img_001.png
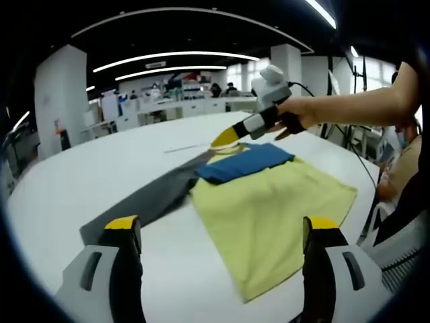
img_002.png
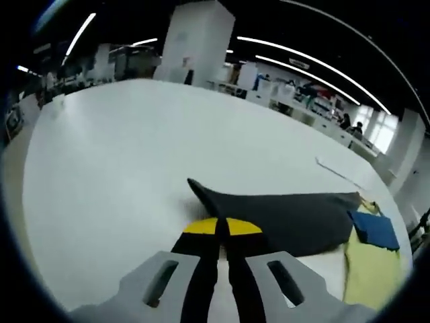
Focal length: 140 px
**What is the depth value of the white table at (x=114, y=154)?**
The photo places the white table at (x=114, y=154) at a depth of 22.2 centimetres.

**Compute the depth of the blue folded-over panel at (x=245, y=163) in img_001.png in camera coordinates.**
In camera coordinates, the blue folded-over panel at (x=245, y=163) in img_001.png has a depth of 39.4 centimetres.

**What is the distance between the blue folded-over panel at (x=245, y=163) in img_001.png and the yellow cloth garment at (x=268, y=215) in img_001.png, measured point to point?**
The distance of the blue folded-over panel at (x=245, y=163) in img_001.png from the yellow cloth garment at (x=268, y=215) in img_001.png is about 18.4 centimetres.

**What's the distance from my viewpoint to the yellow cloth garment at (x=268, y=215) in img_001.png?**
The estimated depth of the yellow cloth garment at (x=268, y=215) in img_001.png from the camera is 23.6 centimetres.

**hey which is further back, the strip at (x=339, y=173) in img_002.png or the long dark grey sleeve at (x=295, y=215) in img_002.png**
Given the strip at (x=339, y=173) in img_002.png and the long dark grey sleeve at (x=295, y=215) in img_002.png, the farther one from the lens is the strip.

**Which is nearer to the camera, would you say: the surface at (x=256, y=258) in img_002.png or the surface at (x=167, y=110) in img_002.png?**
Between the surface at (x=256, y=258) in img_002.png and the surface at (x=167, y=110) in img_002.png, the lens is nearest to the surface at (x=256, y=258) in img_002.png.

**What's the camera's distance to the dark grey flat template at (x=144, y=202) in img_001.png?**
Measured from the camera, the dark grey flat template at (x=144, y=202) in img_001.png is 26.9 centimetres away.

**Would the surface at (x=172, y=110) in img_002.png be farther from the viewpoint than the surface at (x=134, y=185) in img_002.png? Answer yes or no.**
Yes

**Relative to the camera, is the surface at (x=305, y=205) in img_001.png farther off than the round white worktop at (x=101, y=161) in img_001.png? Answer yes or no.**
No

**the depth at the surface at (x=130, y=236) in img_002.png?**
In camera coordinates, the surface at (x=130, y=236) in img_002.png has a depth of 11.8 centimetres.

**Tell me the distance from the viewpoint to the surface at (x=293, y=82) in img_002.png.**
In camera coordinates, the surface at (x=293, y=82) in img_002.png has a depth of 440.5 centimetres.

